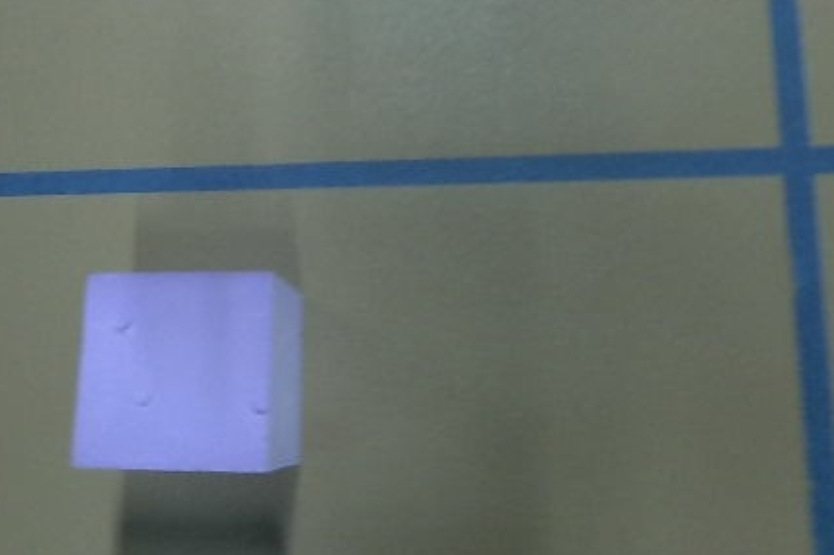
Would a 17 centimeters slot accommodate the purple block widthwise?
yes
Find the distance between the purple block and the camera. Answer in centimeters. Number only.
27.8
